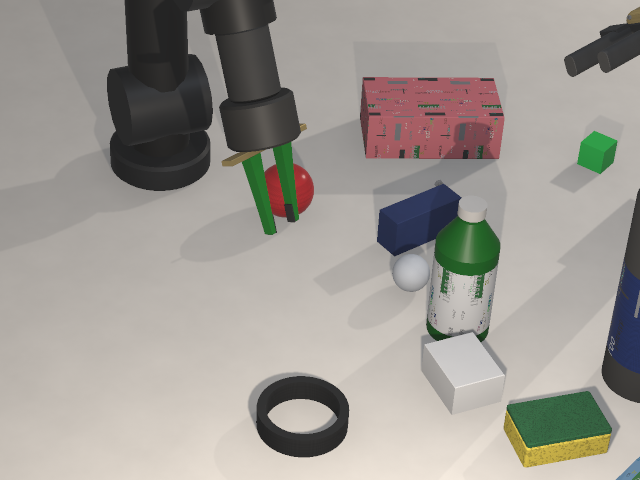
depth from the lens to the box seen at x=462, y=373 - 1.67 m.
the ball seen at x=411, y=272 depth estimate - 1.81 m.
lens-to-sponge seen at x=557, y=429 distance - 1.62 m.
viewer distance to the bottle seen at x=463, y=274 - 1.70 m.
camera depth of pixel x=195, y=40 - 2.25 m.
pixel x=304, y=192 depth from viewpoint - 1.90 m.
